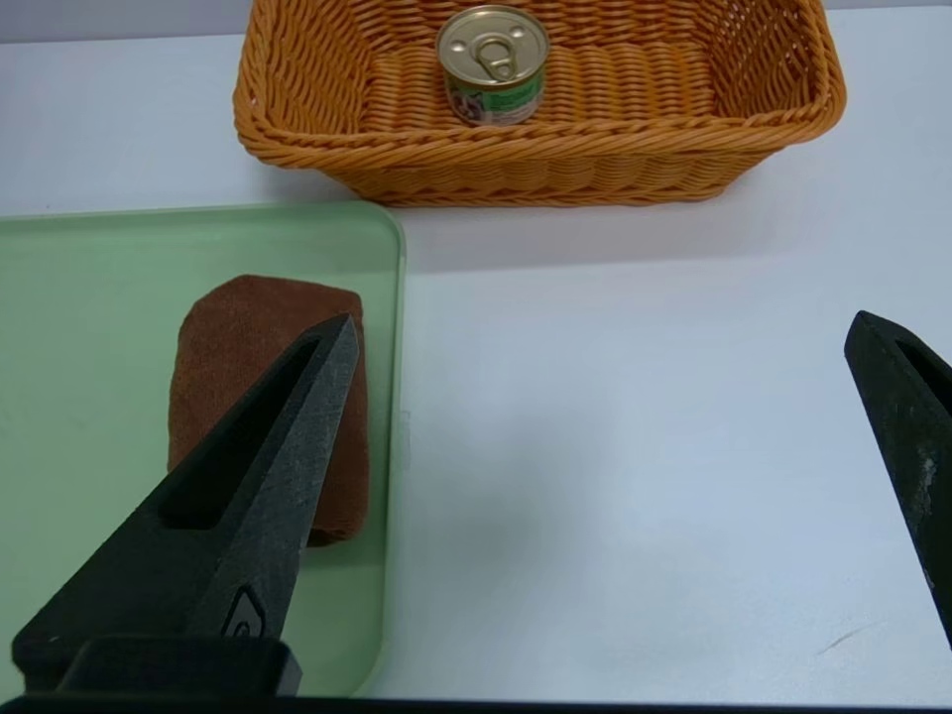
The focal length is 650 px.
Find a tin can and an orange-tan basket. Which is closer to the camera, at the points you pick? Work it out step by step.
Tin can: pixel (492, 41), depth ≈ 37.5 cm
Orange-tan basket: pixel (694, 82), depth ≈ 41.7 cm
Depths: 37.5 < 41.7
Answer: tin can
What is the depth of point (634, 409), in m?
0.333
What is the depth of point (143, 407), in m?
0.333
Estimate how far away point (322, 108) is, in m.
0.367
